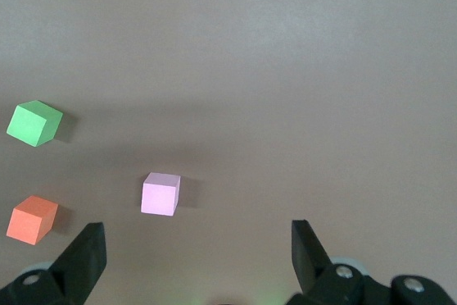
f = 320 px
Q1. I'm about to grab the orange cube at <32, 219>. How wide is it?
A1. About 8.0 centimetres.

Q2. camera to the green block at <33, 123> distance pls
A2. About 58.9 centimetres.

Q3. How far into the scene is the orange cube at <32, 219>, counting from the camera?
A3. About 62.4 centimetres.

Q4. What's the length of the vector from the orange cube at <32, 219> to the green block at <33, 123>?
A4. About 19.7 centimetres.

